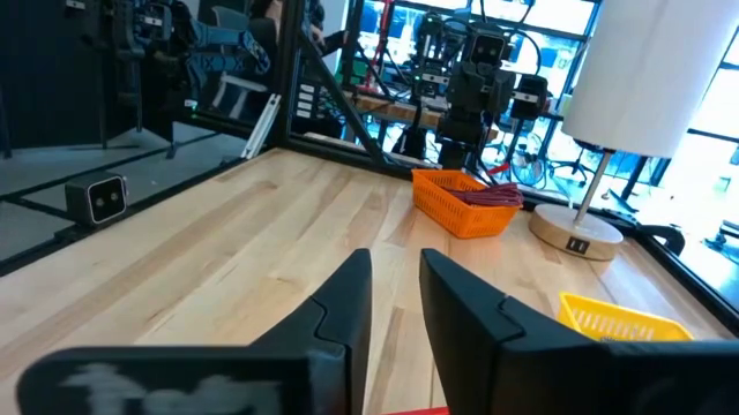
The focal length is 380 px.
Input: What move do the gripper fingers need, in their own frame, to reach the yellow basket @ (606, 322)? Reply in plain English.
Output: 209 millimetres right, 163 millimetres down and 188 millimetres forward in the hand's frame.
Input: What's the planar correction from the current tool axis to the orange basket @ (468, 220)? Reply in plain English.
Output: To line the gripper up with the orange basket @ (468, 220) in its own frame, it should move 131 millimetres right and 149 millimetres down.
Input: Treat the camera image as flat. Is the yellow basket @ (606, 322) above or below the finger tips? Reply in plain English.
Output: In the camera image, the yellow basket @ (606, 322) is below the finger tips.
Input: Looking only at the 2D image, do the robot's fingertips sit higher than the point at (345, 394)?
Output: Yes.
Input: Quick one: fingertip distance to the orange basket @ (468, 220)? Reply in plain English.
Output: 443 millimetres.
